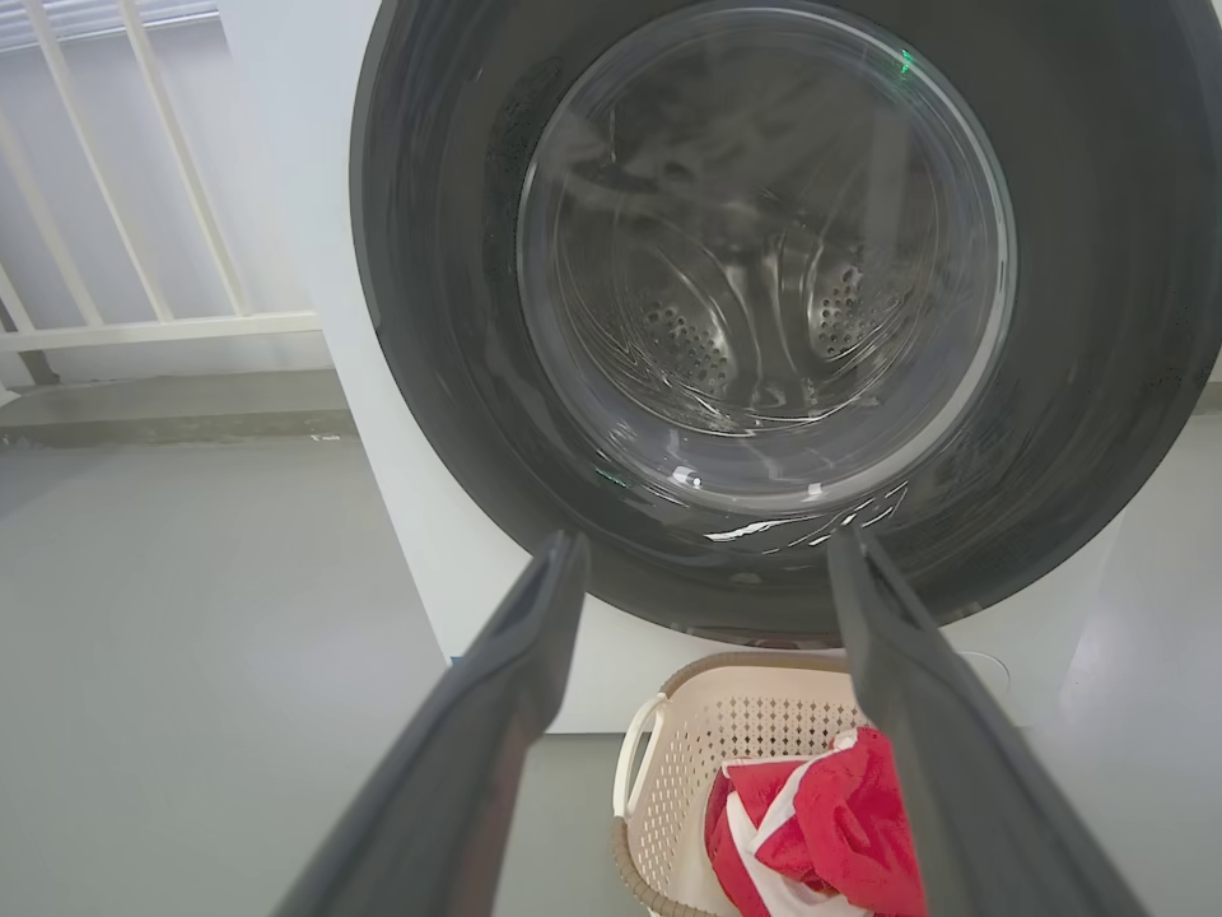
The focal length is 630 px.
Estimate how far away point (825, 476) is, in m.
0.482
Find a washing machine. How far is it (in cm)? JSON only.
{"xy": [766, 263], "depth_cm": 43.9}
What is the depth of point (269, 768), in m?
0.626
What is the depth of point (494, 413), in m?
0.428
